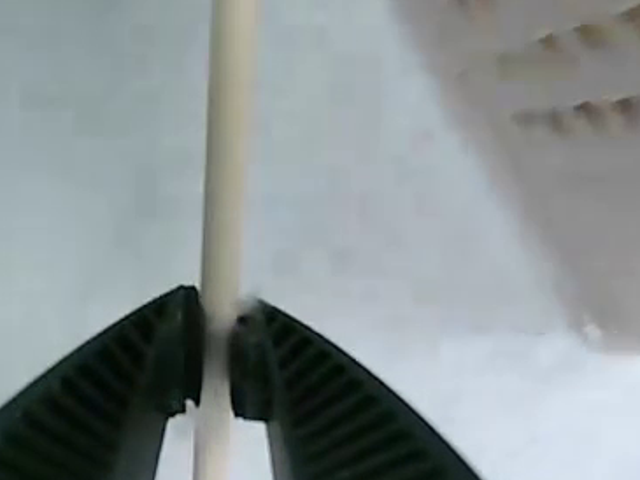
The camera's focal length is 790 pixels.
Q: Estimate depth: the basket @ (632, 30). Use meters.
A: 0.141
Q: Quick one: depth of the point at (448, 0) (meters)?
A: 0.201
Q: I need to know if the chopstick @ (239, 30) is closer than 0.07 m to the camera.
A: no
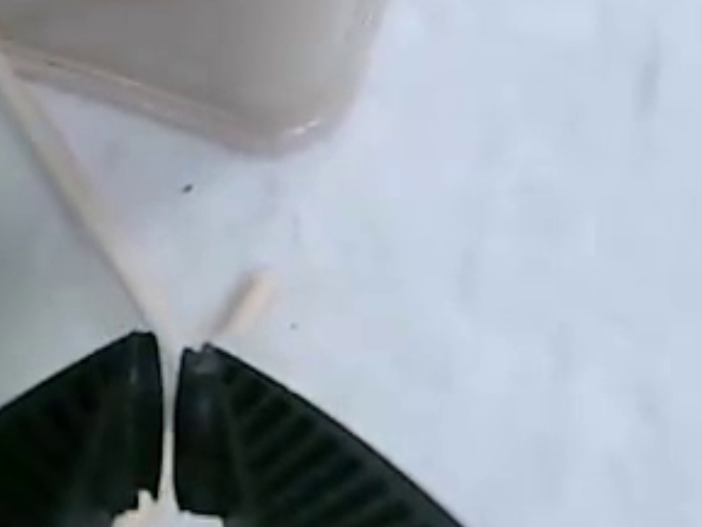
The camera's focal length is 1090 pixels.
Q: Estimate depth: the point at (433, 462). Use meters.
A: 0.204
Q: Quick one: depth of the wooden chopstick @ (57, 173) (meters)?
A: 0.213
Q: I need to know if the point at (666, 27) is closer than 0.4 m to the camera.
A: yes
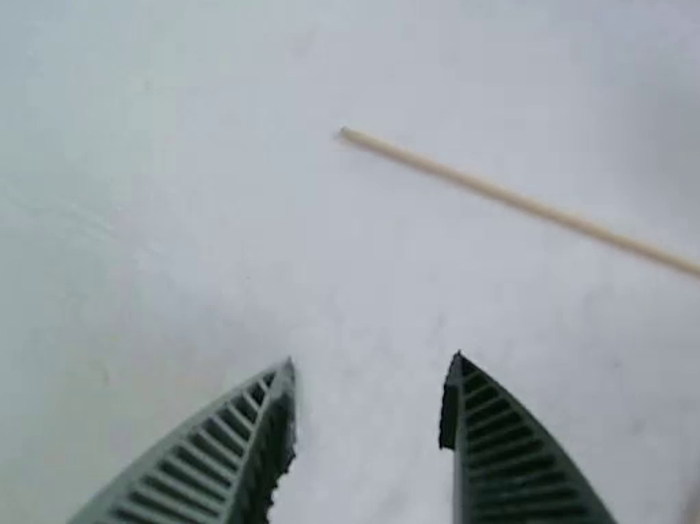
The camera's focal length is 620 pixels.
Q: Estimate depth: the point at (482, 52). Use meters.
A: 0.317
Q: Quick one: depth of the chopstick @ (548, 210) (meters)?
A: 0.267
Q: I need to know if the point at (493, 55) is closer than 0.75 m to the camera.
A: yes
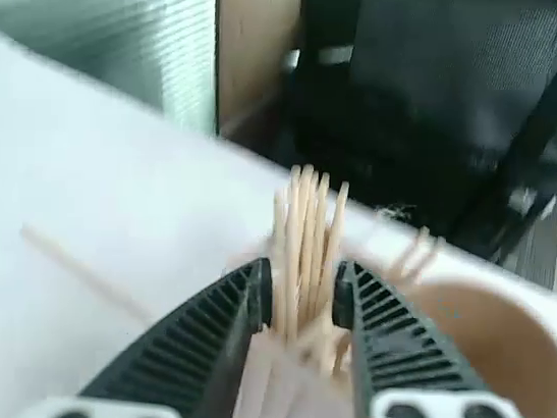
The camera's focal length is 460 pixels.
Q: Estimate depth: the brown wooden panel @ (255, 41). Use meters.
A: 1.051
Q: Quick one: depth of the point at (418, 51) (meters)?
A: 0.658
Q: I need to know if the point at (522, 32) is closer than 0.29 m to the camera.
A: no
